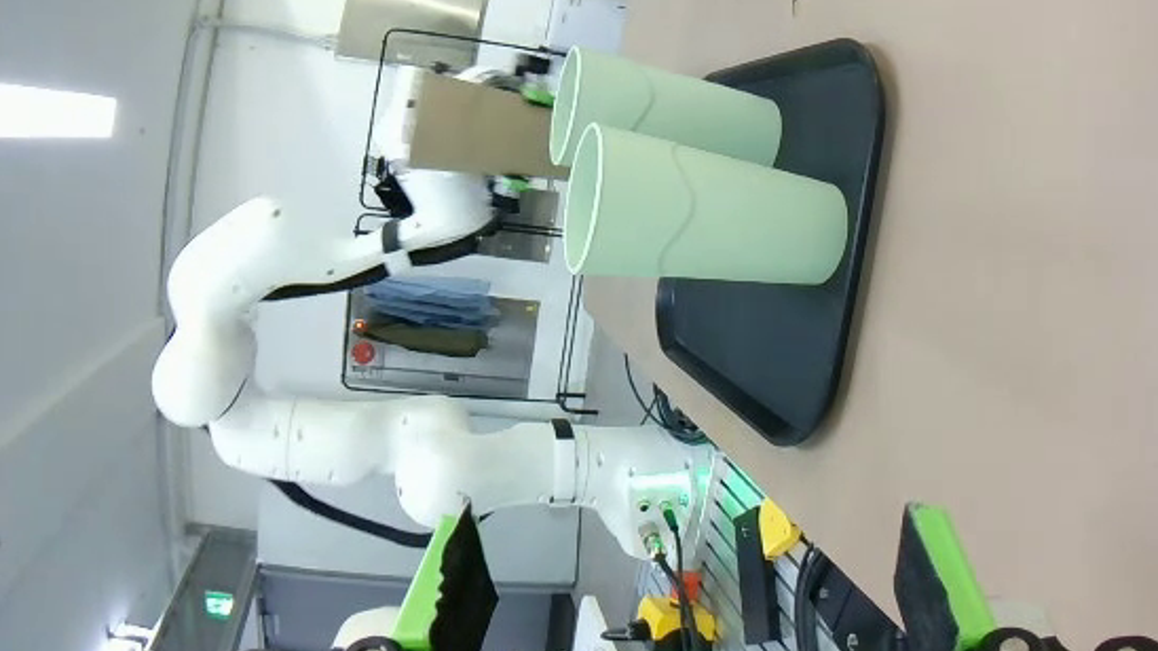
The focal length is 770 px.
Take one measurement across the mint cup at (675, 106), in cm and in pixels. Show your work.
Physical size ≈ 16.4 cm
Edges: (554, 106), (776, 106)
Apparent size = 776 - 554 = 222 px
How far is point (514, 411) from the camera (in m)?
4.325
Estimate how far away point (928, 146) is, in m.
0.388
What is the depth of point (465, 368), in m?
4.309
